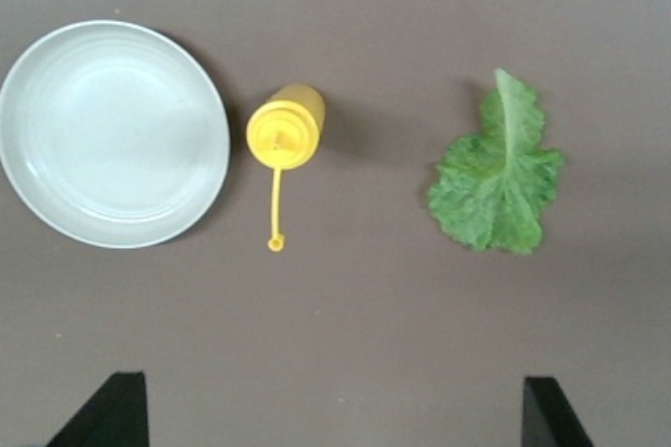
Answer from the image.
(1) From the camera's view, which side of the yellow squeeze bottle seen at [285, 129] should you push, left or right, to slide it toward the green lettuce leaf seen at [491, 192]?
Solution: Left
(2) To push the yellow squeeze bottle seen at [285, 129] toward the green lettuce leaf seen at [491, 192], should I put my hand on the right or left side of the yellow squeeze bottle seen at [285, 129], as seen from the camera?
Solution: Left
